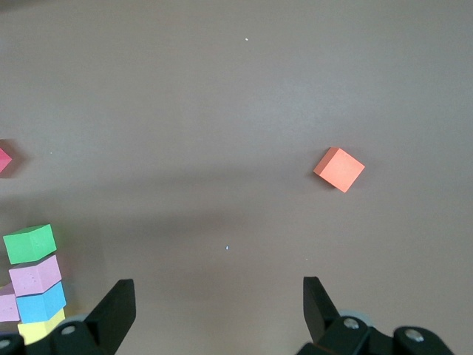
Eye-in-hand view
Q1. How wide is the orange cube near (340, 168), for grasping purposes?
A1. ~3.1 inches

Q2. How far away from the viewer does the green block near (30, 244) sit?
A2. ~22.8 inches

